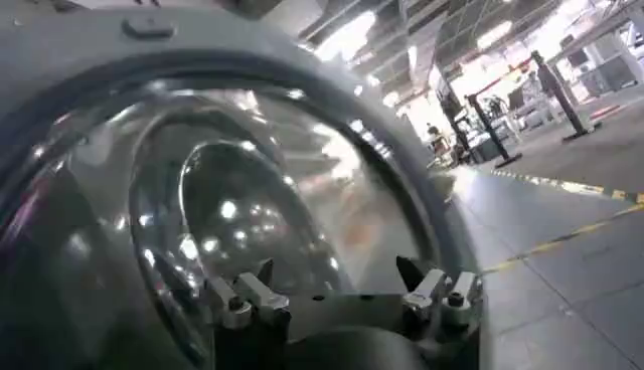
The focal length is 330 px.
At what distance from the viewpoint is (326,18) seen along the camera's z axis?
620.1 cm

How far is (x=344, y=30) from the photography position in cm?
665.3

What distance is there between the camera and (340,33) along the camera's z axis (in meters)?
6.695
